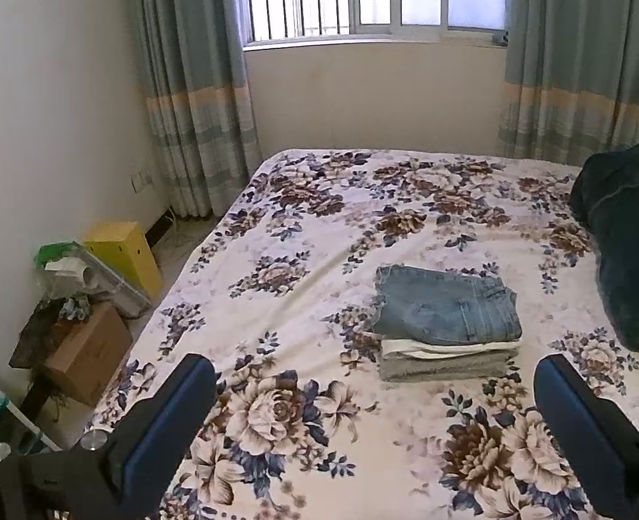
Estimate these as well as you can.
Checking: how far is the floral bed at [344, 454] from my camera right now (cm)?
69.4cm
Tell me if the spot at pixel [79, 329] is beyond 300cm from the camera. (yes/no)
no
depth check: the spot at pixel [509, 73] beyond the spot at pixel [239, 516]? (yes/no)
yes
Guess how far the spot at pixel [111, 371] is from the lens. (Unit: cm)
149.9cm
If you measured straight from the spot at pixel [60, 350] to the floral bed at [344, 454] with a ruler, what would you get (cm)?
128.6cm
